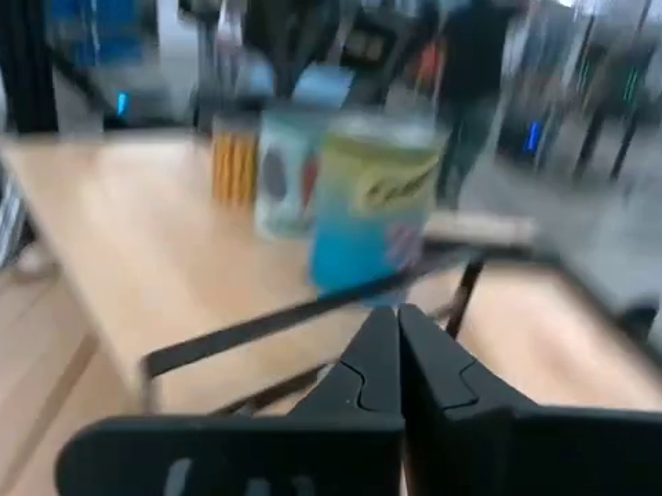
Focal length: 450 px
Prompt: If you measured straight from the point at (549, 310) to the point at (302, 236) with a ruler, what would you get? In centimeters, please. A rough figure will do.
Response: 43 centimeters

Prompt: Find the distance between the point at (588, 400) and the camera. In centimeters, please. A rough figure will do.
Response: 44 centimeters

Prompt: Which has the larger distance to the camera, the point at (425, 429) or the point at (549, 310)?
Response: the point at (549, 310)

Prompt: What depth would a depth sensor at the camera report for the point at (302, 236)? In centimeters, please. A rough figure will do.
Response: 33 centimeters

Prompt: Which is farther away in this picture, the point at (574, 53) or the point at (188, 192)?
Response: the point at (574, 53)

